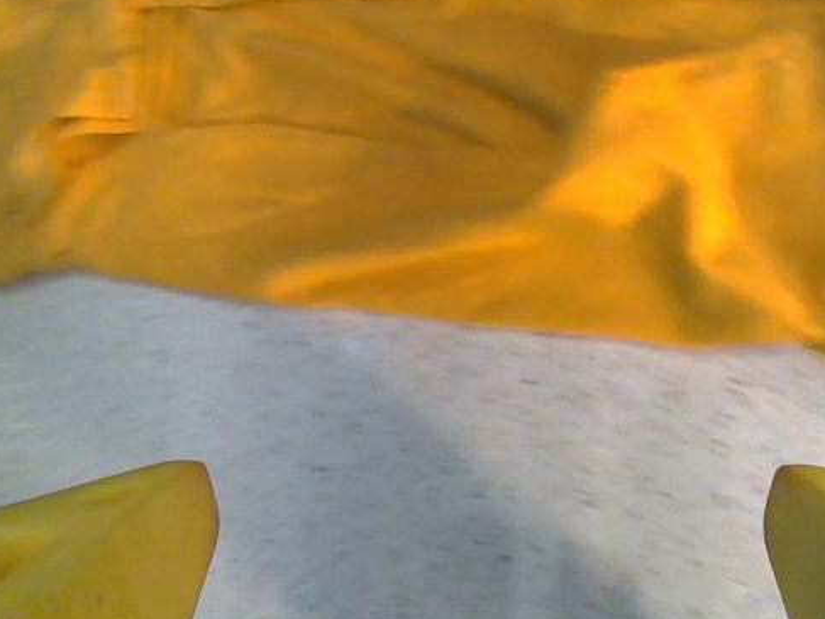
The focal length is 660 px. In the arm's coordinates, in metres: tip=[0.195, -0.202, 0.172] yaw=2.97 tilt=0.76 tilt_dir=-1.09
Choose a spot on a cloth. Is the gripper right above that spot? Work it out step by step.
Cloth: at (592, 94)
Spot straight below the gripper: (722, 400)
Gap right in the picture ≈ -0.039 m
Gap up in the picture ≈ 0.112 m
Picture right, in the arm's axes = (cos(yaw), sin(yaw)) = (cos(2.97), sin(2.97)) = (-0.985, 0.171)
Picture up, in the arm's axes = (-sin(yaw), cos(yaw)) = (-0.171, -0.985)
Move = gap right × picture right + gap up × picture up = -0.039 × (-0.985, 0.171) + 0.112 × (-0.171, -0.985) = (0.019, -0.117) m
Goal = tip + move = (0.195, -0.202) + (0.019, -0.117) = (0.214, -0.319) m
Distance to move = √(0.019² + (-0.117)²) = 0.119 m
Lined up (within 0.02 m)? 0.119 ≥ 0.02, so no
